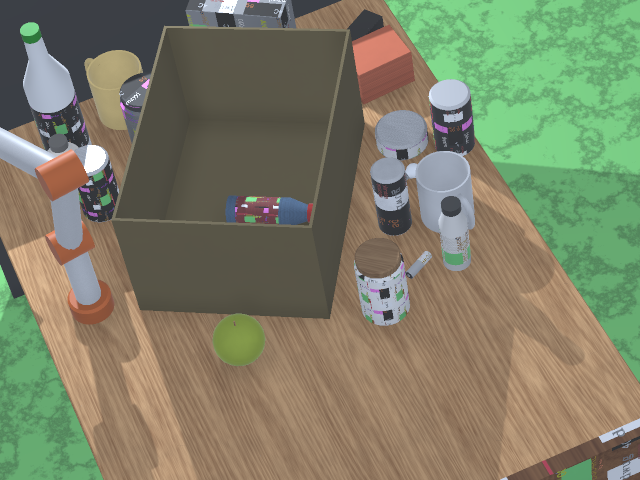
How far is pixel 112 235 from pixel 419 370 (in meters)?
0.573

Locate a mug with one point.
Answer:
[110, 83]

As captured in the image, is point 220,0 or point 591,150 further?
point 591,150

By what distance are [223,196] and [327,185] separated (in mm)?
292

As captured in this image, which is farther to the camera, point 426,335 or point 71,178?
point 426,335

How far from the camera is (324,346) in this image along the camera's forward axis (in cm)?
304.8

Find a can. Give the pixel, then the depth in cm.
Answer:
[452, 116], 317.1 cm

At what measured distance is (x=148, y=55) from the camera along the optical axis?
3.761m

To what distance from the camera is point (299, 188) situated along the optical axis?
10.656 feet

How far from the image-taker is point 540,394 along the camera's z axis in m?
2.945

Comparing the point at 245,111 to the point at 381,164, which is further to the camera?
the point at 245,111

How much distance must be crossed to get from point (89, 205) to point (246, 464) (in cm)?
54.6

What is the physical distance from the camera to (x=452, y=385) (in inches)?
117.10

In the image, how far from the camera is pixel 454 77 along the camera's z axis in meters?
4.320

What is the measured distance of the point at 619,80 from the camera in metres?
4.256

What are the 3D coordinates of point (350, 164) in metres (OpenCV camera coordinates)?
(0.048, -0.120, 3.204)

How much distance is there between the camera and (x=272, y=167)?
3.283m

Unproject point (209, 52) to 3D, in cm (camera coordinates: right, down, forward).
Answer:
(-17.7, -30.0, 323.6)

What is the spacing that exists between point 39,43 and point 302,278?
1.842 feet
